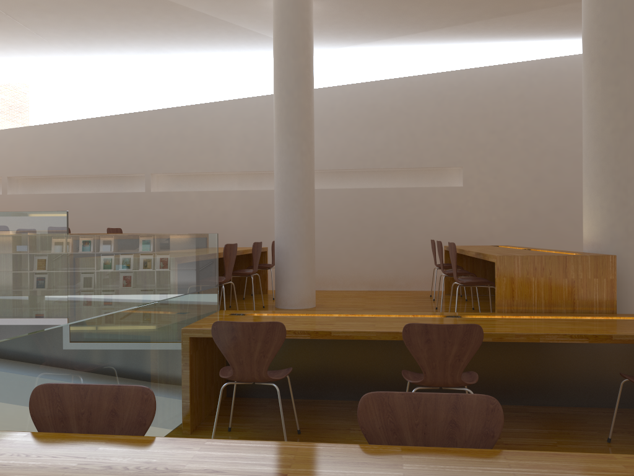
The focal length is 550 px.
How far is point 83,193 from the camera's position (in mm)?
7896

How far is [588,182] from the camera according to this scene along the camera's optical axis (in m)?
4.15

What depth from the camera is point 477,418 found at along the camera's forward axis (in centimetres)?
148

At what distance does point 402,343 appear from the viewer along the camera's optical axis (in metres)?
3.70

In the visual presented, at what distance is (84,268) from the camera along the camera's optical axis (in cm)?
393

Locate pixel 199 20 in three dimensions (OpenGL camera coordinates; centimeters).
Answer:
(-141, 259, -655)

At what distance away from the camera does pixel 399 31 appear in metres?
6.67

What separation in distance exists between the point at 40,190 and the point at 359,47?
5120mm

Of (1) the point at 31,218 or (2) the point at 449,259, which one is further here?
(2) the point at 449,259

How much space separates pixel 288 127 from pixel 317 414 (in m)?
3.12

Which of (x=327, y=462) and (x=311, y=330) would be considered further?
(x=311, y=330)

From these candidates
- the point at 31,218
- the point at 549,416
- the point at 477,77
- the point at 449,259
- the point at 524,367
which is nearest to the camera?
the point at 549,416

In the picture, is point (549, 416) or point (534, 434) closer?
point (534, 434)

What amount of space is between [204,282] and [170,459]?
2642 mm

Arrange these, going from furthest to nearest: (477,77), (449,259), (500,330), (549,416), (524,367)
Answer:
(477,77)
(449,259)
(524,367)
(549,416)
(500,330)

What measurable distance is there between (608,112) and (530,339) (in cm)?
209

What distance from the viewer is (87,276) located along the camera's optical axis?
3.93 metres

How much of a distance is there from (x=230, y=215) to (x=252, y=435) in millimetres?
4824

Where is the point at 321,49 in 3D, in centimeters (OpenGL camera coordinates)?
(5, 252, -737)

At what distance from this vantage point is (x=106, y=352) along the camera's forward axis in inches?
99.4

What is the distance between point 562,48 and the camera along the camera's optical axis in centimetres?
721

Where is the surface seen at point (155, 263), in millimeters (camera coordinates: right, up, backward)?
(-1152, -183, -3908)

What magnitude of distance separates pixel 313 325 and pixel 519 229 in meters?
4.82
